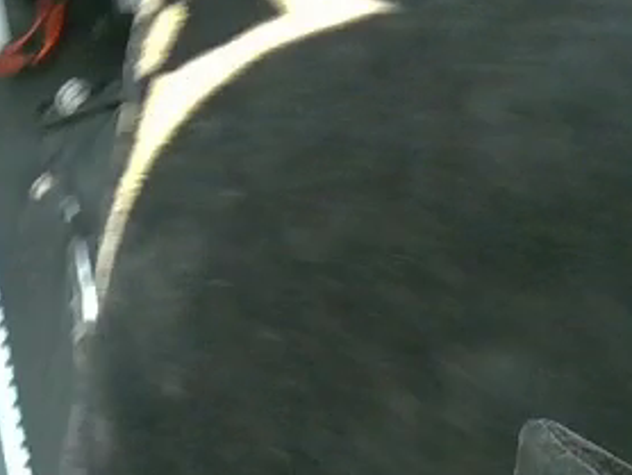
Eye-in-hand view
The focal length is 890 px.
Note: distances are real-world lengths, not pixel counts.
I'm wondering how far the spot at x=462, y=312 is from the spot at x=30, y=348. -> 13.0 inches
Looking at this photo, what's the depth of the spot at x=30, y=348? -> 18.3 inches
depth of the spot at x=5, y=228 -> 18.9 inches
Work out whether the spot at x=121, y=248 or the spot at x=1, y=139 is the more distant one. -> the spot at x=1, y=139
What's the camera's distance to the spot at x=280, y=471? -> 8.2 inches
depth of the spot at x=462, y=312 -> 7.7 inches
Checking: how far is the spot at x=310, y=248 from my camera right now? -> 8.5 inches
